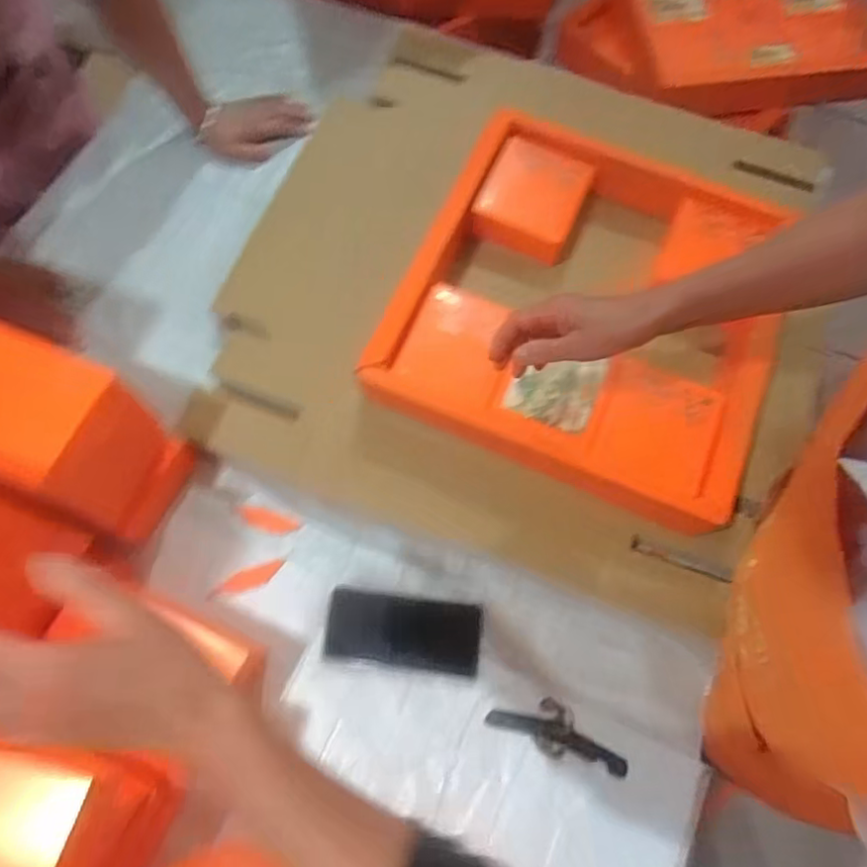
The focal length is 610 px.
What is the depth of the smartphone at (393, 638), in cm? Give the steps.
Opposite edges: (326, 621), (480, 642)
Actual size across the view ≈ 16.4 cm
Size in pixels = √((480 - 326)² + (642 - 621)²) = 155 px
Distance = focal length · actual size / size in pixels = 610 · 16.4 / 155 = 64.5 cm
